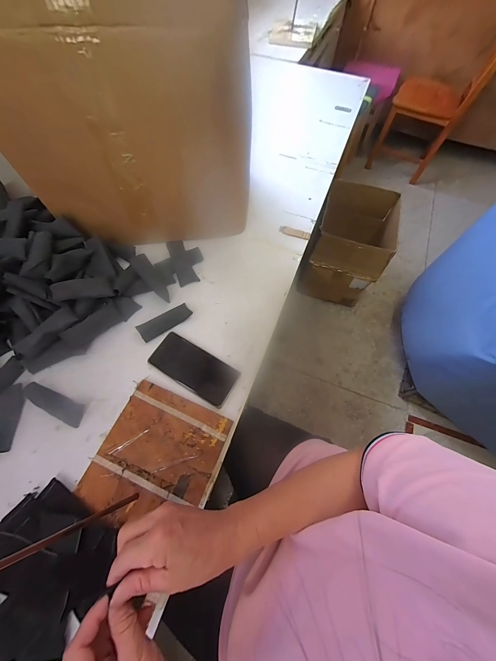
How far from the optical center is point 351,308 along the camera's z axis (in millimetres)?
1430

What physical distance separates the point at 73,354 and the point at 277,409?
916 millimetres

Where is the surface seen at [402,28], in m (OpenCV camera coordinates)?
(1.018, -1.985, 1.616)

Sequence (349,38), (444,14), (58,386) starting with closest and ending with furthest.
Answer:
(58,386) < (444,14) < (349,38)

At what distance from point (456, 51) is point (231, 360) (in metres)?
2.57

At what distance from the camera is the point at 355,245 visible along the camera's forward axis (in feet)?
3.46

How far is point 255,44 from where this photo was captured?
3.497 ft

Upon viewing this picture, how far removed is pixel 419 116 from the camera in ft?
5.24

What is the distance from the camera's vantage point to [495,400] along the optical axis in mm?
876

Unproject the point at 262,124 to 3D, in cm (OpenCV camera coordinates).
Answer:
(4.7, -68.0, 81.0)

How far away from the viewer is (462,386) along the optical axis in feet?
3.00

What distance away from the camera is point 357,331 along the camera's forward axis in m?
1.36

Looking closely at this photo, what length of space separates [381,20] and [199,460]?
274.2cm

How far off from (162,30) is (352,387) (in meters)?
1.30

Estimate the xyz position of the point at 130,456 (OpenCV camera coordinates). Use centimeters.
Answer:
(-18.6, 20.0, 39.0)

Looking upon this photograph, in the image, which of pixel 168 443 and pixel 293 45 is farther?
pixel 293 45

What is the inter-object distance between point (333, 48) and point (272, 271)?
2.22 m

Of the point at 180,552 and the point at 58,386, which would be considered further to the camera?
the point at 58,386

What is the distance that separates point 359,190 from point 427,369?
95.3 centimetres

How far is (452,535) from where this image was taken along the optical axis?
157 mm

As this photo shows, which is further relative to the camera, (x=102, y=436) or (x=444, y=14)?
(x=444, y=14)

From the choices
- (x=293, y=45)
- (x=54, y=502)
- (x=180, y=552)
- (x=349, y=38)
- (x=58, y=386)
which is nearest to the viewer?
(x=180, y=552)

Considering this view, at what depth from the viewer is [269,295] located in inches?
21.05
